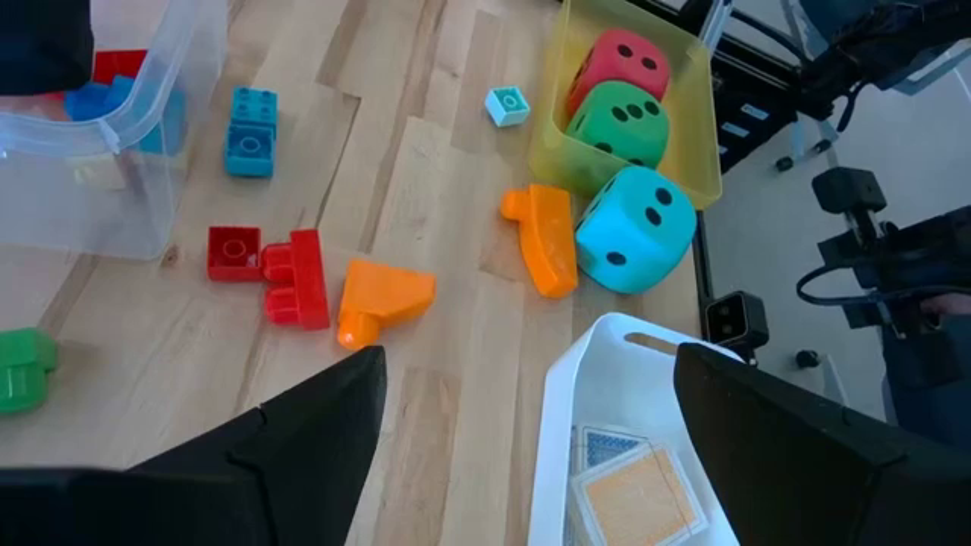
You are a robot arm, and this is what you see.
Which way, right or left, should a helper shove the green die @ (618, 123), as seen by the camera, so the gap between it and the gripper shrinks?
Left.
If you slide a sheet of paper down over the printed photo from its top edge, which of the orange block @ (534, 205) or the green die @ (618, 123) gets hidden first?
The green die.
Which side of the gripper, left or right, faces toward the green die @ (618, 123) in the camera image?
Right.
